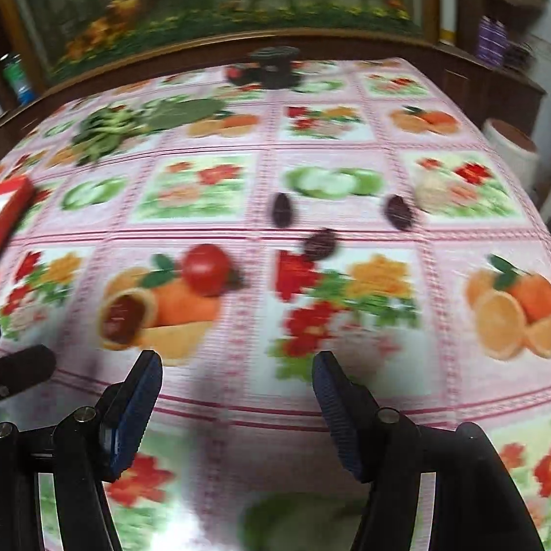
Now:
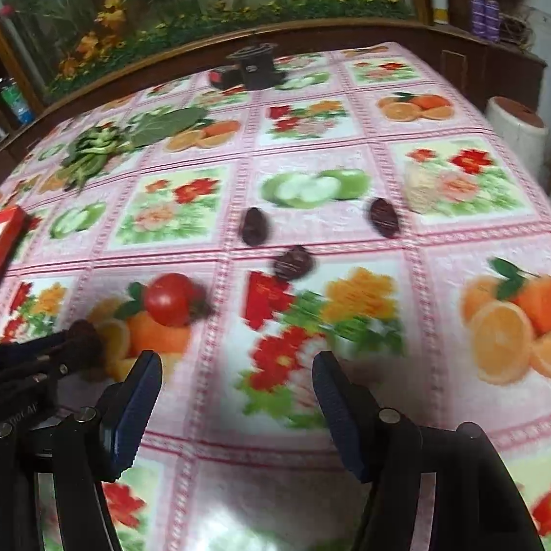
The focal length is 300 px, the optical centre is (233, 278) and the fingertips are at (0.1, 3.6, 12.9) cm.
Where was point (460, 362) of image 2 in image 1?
[466, 337]
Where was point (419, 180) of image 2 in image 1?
[428, 184]
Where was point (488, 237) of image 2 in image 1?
[487, 238]
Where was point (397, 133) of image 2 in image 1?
[408, 142]
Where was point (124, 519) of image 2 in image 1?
[148, 493]
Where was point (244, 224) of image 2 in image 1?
[271, 207]
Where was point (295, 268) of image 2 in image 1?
[322, 250]
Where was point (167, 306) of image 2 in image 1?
[202, 274]
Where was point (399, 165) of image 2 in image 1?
[409, 170]
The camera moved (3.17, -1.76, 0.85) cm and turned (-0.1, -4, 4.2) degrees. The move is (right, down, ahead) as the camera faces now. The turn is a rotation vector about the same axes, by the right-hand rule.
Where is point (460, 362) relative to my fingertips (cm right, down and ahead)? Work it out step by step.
In image 1: (466, 337)
Lens distortion: too large to triangulate
Estimated depth ≈ 11.3 cm
Right of the camera ≈ 11.3 cm
Down from the camera ≈ 4.2 cm
From the fingertips = (right, down, depth) - fingertips = (11.3, 4.2, 11.3) - (0.1, 3.6, 12.9) = (11.2, 0.6, -1.6) cm
Is that point where the fingertips would close? no
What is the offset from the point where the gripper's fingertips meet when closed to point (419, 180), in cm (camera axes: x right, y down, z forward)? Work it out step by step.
In image 1: (428, 184)
Lens distortion: too large to triangulate
Estimated depth ≈ 15.6 cm
Right of the camera ≈ 11.8 cm
Down from the camera ≈ -6.2 cm
From the fingertips = (right, down, depth) - fingertips = (11.8, -6.2, 15.6) - (0.1, 3.6, 12.9) = (11.7, -9.8, 2.7) cm
Is that point where the fingertips would close? no
